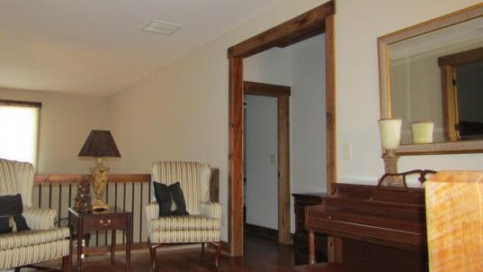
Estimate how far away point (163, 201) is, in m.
3.932
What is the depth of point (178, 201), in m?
4.035
